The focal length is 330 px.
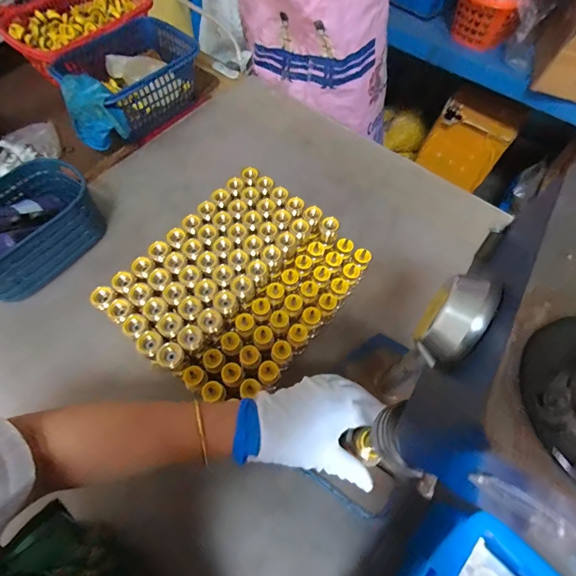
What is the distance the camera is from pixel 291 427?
0.320 m

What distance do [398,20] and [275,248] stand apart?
0.976 meters

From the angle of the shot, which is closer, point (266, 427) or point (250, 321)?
point (266, 427)

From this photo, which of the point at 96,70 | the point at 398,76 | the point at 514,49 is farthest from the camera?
the point at 398,76

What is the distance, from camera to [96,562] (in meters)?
0.335

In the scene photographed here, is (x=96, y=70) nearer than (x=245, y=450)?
No

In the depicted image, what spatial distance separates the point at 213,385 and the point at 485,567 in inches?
13.15

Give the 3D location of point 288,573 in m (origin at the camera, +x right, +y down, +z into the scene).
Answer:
(0.000, 0.320, 0.373)

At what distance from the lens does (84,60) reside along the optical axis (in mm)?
625

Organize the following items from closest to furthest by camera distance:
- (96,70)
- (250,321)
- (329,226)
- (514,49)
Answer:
1. (250,321)
2. (329,226)
3. (96,70)
4. (514,49)

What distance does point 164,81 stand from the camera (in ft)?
1.980

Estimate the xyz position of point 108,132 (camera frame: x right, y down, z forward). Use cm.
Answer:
(-32.8, -28.5, 60.4)

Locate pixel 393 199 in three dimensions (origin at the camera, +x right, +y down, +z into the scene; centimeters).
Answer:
(19.4, -16.2, 61.2)

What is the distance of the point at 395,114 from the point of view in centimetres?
139.2

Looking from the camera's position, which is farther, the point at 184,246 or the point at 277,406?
the point at 184,246

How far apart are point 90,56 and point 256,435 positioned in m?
0.753

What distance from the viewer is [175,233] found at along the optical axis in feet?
1.594

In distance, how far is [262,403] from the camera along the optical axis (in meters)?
0.323

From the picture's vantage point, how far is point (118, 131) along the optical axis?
1.982 ft

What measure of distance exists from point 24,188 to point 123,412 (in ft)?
1.429

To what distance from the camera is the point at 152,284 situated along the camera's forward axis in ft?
1.472

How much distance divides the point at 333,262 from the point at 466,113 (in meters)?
0.894

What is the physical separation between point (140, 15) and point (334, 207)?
562 millimetres
